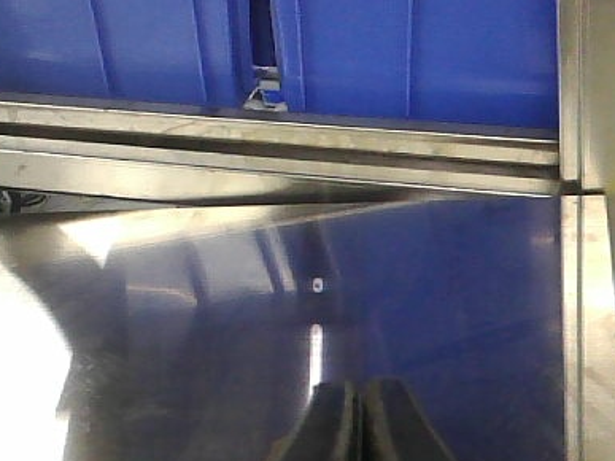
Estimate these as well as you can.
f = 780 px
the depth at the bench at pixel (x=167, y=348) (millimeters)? 553 mm.
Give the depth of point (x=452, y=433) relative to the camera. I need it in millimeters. 439 mm.
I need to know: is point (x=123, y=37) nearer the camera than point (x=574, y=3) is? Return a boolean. False
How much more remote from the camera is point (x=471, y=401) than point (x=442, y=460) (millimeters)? 366 mm.
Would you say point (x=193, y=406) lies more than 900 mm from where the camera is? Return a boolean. False
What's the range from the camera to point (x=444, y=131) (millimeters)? 691 mm.
